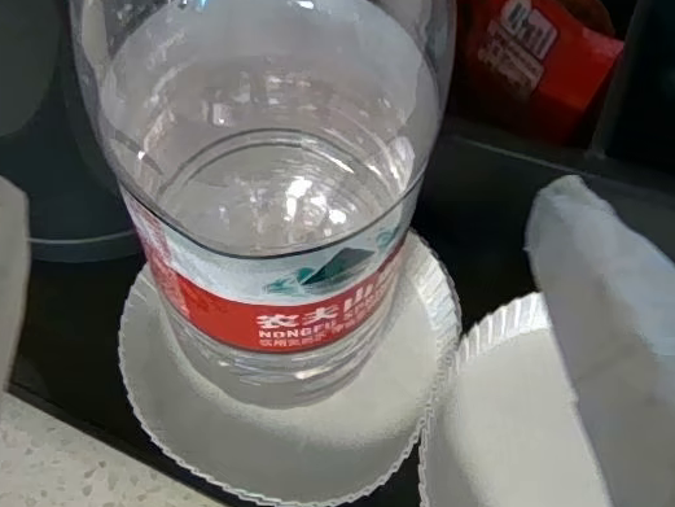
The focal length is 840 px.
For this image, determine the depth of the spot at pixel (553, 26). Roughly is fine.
Somewhere near 24 cm.

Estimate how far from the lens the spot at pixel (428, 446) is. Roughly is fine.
Maybe 24 cm.

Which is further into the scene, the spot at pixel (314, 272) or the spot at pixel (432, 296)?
It would be the spot at pixel (432, 296).

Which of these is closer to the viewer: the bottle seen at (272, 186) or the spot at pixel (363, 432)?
The bottle seen at (272, 186) is the nearer one.

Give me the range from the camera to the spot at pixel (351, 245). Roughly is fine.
It's about 16 cm away.

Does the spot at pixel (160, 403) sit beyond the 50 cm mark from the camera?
Nope.

